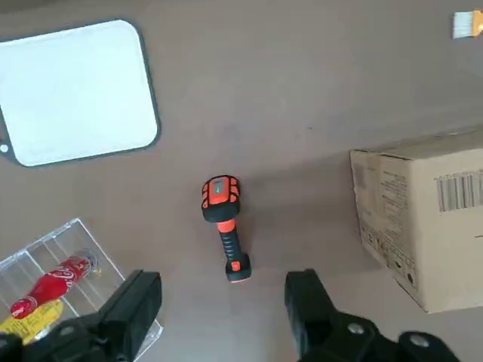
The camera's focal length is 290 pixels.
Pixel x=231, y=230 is 7.4 centimetres above the table.
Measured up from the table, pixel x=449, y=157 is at 23.5 centimetres.
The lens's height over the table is 57.9 centimetres.
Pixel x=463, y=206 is 23.5 centimetres above the table.
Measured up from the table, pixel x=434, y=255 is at 23.3 centimetres.
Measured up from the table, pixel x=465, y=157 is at 23.5 centimetres.
